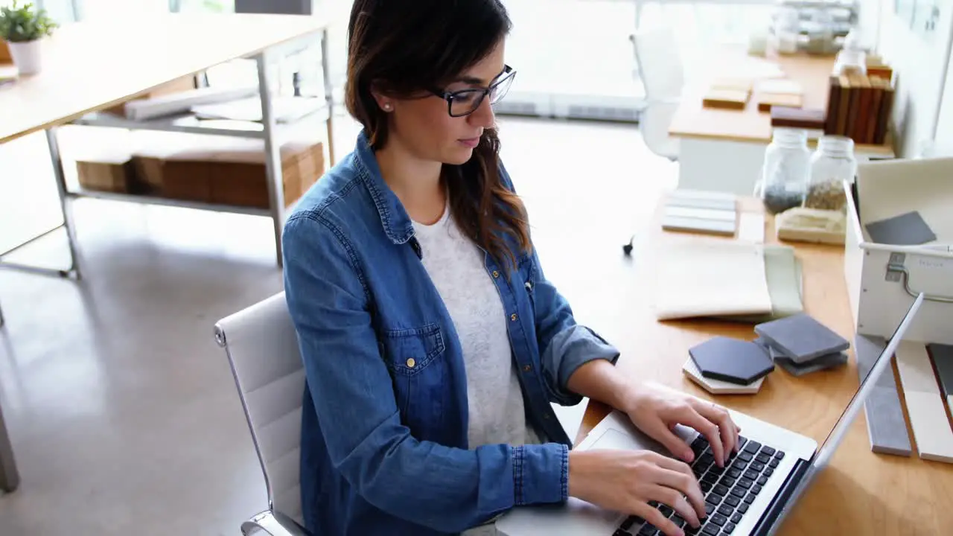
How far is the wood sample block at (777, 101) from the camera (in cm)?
300.4
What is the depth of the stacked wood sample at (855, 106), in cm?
256.4
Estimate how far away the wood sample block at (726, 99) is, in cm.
303.3
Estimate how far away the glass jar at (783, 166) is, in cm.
194.6
